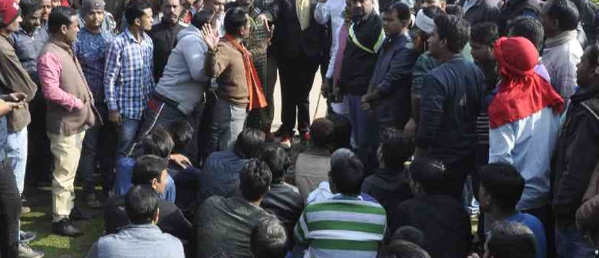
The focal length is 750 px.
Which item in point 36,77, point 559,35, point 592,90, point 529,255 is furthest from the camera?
point 36,77

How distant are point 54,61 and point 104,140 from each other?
3.60ft

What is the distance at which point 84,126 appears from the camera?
17.7ft

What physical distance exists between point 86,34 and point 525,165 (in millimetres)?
3461

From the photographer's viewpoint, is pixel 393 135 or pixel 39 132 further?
pixel 39 132

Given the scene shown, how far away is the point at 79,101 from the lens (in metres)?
5.24

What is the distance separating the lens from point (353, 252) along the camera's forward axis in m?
3.71

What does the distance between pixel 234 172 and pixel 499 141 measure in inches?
61.4

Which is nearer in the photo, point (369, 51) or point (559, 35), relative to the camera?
point (559, 35)

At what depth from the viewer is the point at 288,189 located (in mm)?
4255

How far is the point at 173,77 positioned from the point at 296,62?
197cm

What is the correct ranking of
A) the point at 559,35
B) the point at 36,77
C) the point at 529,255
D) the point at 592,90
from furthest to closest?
the point at 36,77
the point at 559,35
the point at 592,90
the point at 529,255

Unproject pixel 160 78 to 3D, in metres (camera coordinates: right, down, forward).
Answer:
(-1.14, -0.41, 6.10)

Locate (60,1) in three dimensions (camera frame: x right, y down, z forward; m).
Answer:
(-2.37, -1.27, 7.42)

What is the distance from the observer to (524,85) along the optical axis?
430 cm

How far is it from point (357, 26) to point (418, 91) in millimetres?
1225

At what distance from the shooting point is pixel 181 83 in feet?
18.9

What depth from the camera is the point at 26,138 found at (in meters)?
5.02

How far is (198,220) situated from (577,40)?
3.08 metres

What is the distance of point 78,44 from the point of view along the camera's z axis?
5.81m

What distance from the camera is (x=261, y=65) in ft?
22.2

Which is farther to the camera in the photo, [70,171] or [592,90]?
[70,171]

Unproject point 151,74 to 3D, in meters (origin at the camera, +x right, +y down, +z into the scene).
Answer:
(-1.17, -0.43, 5.93)
